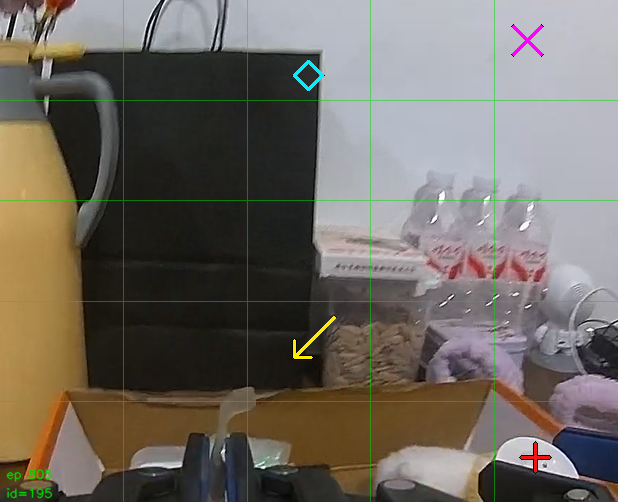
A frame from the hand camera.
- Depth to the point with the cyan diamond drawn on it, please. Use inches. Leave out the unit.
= 18.4
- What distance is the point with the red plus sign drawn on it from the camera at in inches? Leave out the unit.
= 6.9
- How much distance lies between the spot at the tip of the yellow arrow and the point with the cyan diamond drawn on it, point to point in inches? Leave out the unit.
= 10.4
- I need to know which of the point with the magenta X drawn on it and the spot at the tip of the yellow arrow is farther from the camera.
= point with the magenta X drawn on it
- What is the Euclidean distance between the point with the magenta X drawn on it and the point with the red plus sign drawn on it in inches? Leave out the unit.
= 23.9
